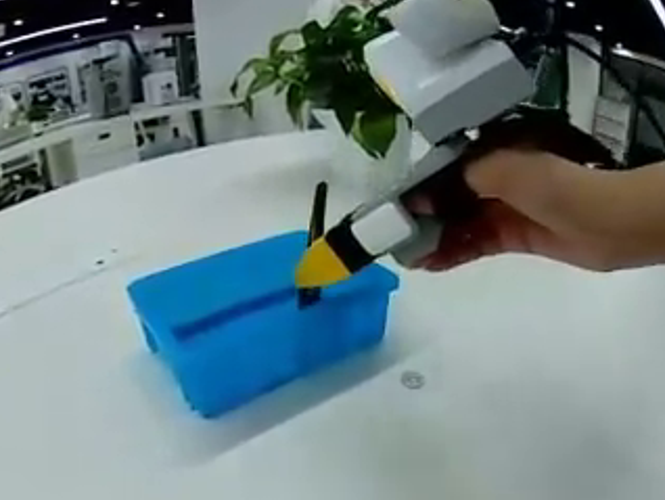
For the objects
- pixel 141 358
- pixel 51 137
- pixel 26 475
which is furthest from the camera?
pixel 51 137

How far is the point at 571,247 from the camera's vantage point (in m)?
0.208

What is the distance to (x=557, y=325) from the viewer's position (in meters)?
0.372

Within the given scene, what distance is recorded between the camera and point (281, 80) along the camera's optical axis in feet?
2.191

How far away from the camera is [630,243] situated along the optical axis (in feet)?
0.579

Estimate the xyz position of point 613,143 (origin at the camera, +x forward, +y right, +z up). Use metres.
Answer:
(4.457, 3.348, 1.529)

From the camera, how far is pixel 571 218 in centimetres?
18.8

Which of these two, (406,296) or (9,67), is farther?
(9,67)

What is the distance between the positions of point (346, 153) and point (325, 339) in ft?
1.637

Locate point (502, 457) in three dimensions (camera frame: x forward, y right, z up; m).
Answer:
(0.232, 0.108, -0.117)

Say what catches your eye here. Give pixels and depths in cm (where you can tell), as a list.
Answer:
- container (254, 325)
- loose washer (413, 379): 29.4 cm

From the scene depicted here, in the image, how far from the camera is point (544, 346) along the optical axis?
340 millimetres

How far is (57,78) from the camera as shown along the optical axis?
4.279 meters

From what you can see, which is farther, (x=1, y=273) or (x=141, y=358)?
(x=1, y=273)

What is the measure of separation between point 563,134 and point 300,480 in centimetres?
23.1

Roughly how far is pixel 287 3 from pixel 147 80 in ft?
3.928

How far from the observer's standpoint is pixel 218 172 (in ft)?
2.715

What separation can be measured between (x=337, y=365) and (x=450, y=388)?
82 mm
